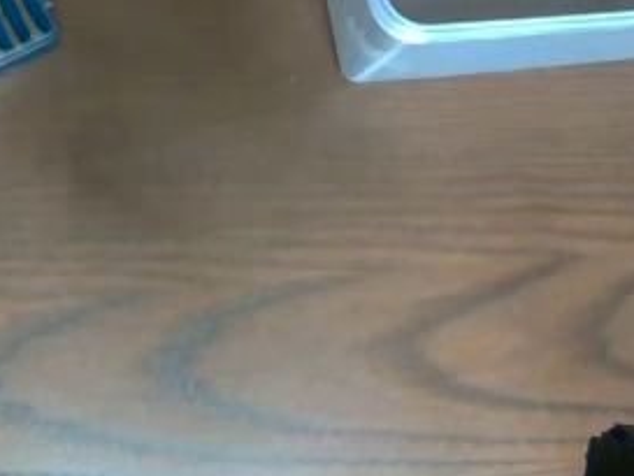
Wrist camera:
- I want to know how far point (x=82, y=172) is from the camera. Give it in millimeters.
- 346 millimeters.
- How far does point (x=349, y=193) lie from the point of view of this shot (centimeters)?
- 37.4 centimeters.
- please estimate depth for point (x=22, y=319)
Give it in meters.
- 0.334 meters.
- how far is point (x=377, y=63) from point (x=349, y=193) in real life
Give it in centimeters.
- 6.9 centimeters.
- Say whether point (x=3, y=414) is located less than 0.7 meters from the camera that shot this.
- Yes.
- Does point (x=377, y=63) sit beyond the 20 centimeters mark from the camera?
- Yes.
